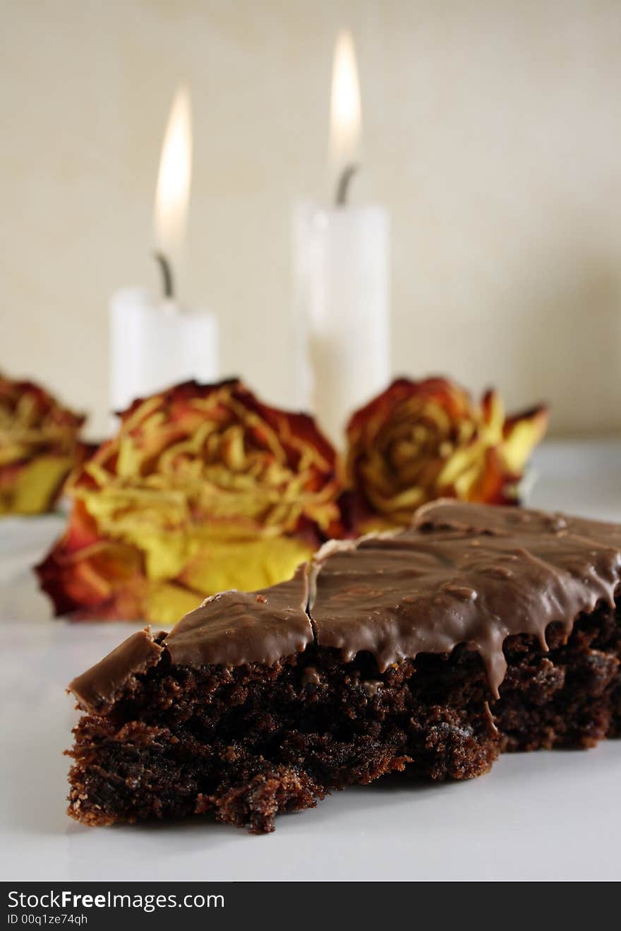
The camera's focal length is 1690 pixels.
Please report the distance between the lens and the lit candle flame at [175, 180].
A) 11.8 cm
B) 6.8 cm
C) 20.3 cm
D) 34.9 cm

D

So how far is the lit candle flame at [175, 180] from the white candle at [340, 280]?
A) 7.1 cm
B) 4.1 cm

B

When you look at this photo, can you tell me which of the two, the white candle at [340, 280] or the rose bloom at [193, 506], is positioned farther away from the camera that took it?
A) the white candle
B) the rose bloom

A

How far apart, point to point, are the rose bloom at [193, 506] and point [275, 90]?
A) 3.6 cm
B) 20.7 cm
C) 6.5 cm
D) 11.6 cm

B

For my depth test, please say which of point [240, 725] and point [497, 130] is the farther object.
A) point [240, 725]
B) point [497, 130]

B

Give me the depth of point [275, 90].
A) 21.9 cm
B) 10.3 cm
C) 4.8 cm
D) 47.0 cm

D

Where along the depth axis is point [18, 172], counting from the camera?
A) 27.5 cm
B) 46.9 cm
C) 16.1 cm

B

